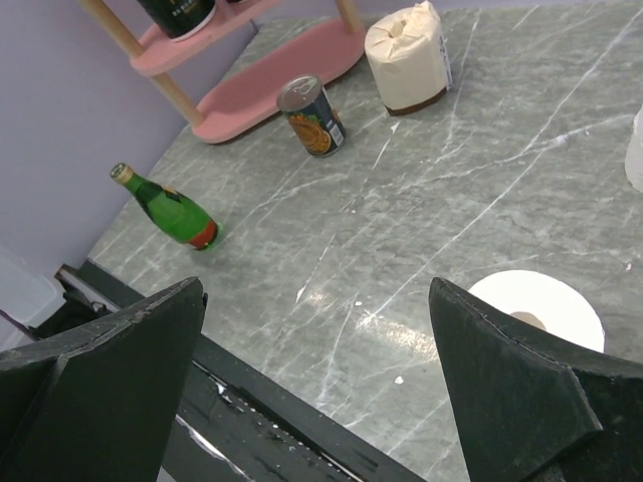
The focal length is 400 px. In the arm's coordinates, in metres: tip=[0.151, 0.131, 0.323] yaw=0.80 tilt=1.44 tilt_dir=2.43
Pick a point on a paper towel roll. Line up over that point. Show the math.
Paper towel roll: pixel (520, 293)
Where the gripper would land: (452, 408)
Error right in the picture ≈ 0.083 m
Error up in the picture ≈ 0.072 m
Picture right, in the arm's axes = (cos(yaw), sin(yaw)) = (cos(0.80), sin(0.80)) = (0.697, 0.717)
Picture up, in the arm's axes = (-sin(yaw), cos(yaw)) = (-0.717, 0.697)
Move = error right * picture right + error up * picture up = 0.083 * (0.697, 0.717) + 0.072 * (-0.717, 0.697) = (0.006, 0.110) m
New position = tip + move = (0.151, 0.131) + (0.006, 0.110) = (0.157, 0.241) m
Distance to move = sqrt(0.006^2 + 0.110^2) = 0.110 m
Lined up before moving (within 0.02 m)? 0.110 >= 0.02, so no
